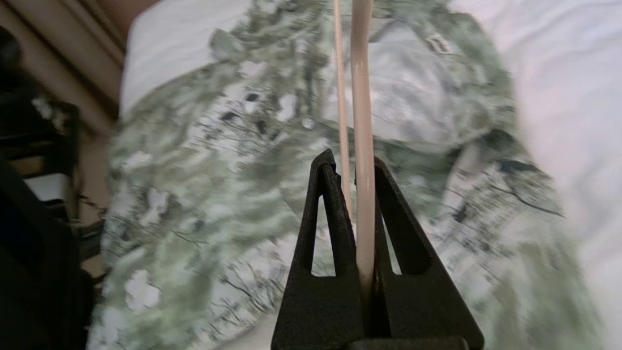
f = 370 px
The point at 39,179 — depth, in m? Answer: 0.547
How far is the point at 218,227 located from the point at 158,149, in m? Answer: 0.207
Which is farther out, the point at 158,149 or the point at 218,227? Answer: point at 158,149
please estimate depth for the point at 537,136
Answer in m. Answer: 0.325
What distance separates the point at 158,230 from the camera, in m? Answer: 0.414
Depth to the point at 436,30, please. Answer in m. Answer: 0.457
